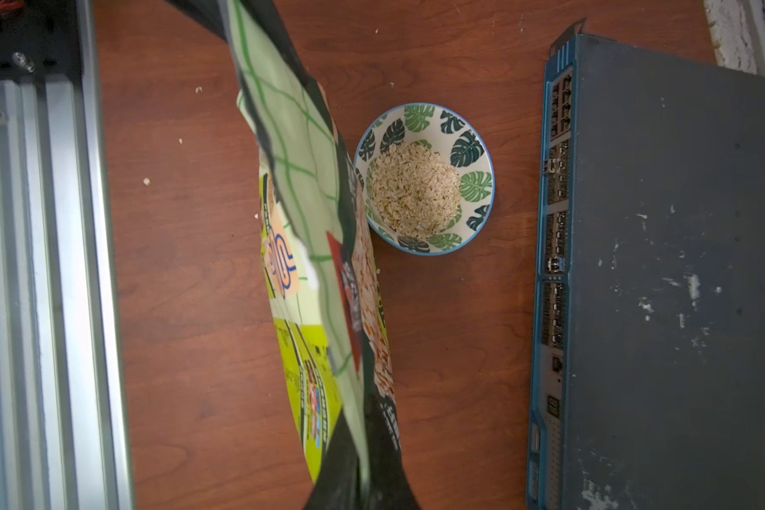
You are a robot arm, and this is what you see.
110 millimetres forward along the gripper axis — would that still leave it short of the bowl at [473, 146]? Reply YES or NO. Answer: YES
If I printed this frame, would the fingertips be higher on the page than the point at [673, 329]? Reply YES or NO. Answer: NO.
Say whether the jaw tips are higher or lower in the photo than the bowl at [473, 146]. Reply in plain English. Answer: The jaw tips are lower in the photo.
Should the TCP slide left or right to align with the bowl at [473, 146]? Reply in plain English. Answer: Measured against the claw, the bowl at [473, 146] lies right.
